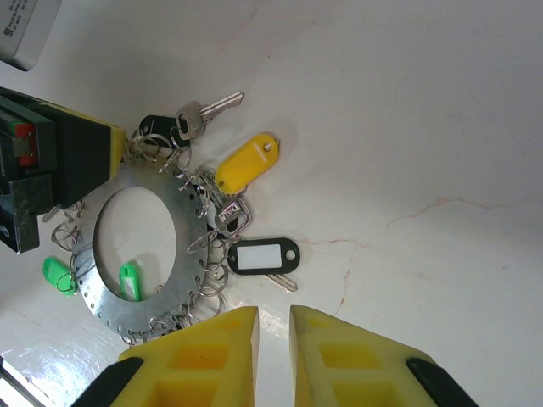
**Question:** does the yellow tag at pixel column 246, row 161 sit more than 3 centimetres away from the gripper's straight-ahead line?
1: Yes
2: No
**Answer:** 2

**Question:** Based on the image, should the gripper go left or right to approach the green tag at pixel column 58, row 275?
1: right
2: left
**Answer:** 2

**Question:** in the image, relative to the green tag at pixel column 58, row 275, is the white-labelled black tag at pixel column 263, row 256 left or right?
1: left
2: right
**Answer:** 2

**Question:** To be placed on the green tag at pixel column 58, row 275, does the yellow tag at pixel column 246, row 161 have to go down or up in the frame?
1: up
2: down
**Answer:** 2

